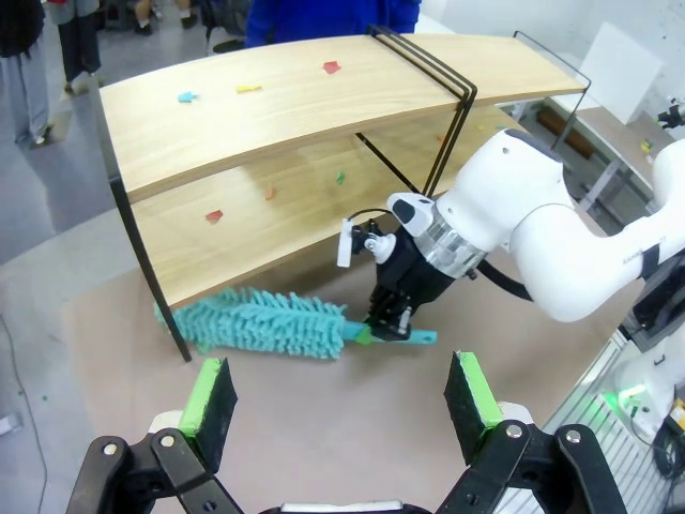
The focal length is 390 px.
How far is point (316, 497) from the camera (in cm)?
46.3
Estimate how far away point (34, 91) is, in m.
1.553
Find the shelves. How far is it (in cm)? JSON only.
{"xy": [352, 106], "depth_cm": 38.8}
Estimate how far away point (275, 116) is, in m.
0.358
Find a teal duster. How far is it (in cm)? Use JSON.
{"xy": [268, 322], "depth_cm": 53.5}
